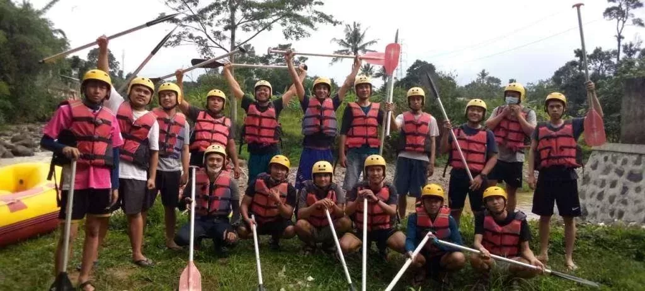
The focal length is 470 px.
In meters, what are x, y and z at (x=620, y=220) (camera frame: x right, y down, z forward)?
(4.80, 1.21, 7.51)

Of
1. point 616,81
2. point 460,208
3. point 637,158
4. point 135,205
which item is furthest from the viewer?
point 616,81

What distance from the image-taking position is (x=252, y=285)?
4.38 metres

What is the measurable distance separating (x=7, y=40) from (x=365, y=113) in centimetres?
2473

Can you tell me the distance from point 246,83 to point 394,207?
22.9m

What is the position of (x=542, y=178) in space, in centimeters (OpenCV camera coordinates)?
(246, 37, 523)

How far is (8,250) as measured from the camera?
5.37 meters

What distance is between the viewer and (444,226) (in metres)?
4.73

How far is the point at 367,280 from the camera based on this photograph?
15.8 ft

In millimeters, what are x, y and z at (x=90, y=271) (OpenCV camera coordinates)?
(-2147, 1165, 4316)

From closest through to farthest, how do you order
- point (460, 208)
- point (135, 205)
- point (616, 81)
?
point (135, 205), point (460, 208), point (616, 81)

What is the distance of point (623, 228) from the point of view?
6340 mm

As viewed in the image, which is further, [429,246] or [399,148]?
[399,148]

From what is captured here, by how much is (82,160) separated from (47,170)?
3517 millimetres

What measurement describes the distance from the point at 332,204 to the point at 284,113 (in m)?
17.2

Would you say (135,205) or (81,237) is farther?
(81,237)

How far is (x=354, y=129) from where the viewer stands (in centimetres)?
581

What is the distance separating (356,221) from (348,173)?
0.78 m

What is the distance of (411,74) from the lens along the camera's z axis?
30453mm

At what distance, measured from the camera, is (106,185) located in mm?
3926

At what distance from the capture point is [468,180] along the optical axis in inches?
216

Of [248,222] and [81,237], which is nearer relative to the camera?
[248,222]

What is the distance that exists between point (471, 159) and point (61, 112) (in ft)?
13.9
